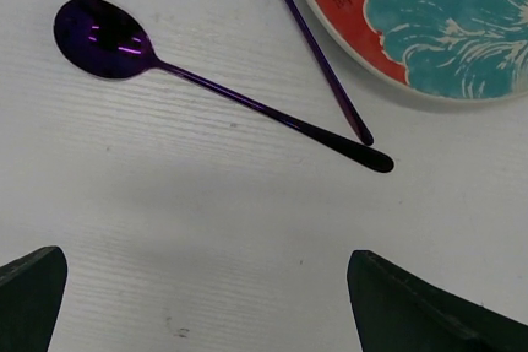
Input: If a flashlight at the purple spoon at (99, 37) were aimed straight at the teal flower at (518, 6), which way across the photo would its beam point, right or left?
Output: Right
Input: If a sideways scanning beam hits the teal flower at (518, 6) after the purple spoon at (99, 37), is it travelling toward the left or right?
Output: Right
